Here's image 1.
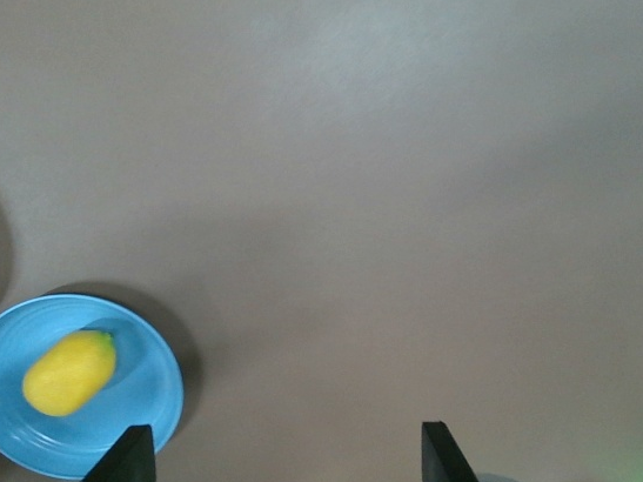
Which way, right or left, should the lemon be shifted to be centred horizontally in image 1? right
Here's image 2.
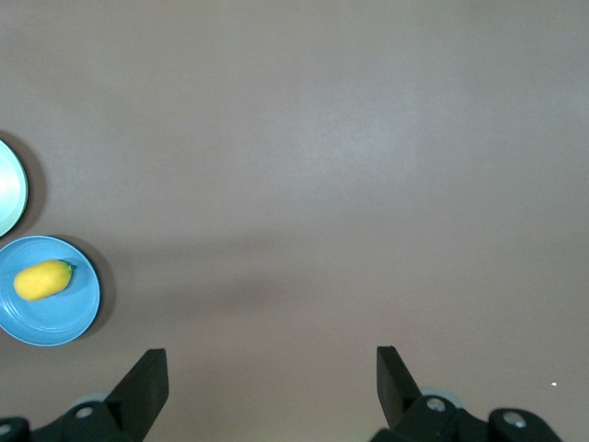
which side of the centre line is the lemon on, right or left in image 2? left
